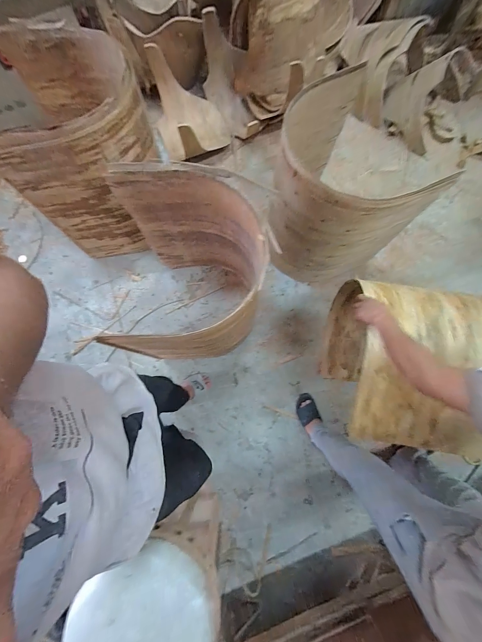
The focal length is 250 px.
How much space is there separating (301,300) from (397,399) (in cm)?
72.1

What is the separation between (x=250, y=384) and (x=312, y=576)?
2.764 feet

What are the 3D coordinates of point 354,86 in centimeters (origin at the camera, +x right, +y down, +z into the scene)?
(47.2, -97.4, 105.3)

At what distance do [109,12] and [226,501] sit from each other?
2473 millimetres

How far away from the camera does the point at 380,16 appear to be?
5.783 ft

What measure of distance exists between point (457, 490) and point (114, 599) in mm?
980

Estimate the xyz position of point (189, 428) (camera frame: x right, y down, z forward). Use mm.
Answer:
(-253, 528, 1243)

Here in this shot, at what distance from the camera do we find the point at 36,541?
0.663 ft

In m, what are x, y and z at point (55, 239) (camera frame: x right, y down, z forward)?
(-1.085, -0.475, 1.481)

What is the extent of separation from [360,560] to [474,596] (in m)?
0.883

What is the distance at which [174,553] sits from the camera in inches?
24.39

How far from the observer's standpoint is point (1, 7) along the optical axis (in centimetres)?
113.5

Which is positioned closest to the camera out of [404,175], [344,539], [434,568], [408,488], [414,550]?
[434,568]

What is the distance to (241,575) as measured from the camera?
1088 mm

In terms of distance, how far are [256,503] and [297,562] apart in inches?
11.17

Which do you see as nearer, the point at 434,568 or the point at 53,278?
the point at 434,568

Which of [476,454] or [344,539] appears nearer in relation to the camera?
[476,454]

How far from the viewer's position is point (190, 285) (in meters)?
1.407

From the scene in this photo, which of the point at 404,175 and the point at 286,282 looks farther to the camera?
the point at 404,175

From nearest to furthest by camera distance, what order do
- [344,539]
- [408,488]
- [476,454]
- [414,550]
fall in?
[414,550] < [408,488] < [476,454] < [344,539]

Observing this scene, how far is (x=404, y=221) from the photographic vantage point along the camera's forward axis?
103.3cm

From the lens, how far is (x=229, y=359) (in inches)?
52.26

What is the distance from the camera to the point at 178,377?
1.300 m
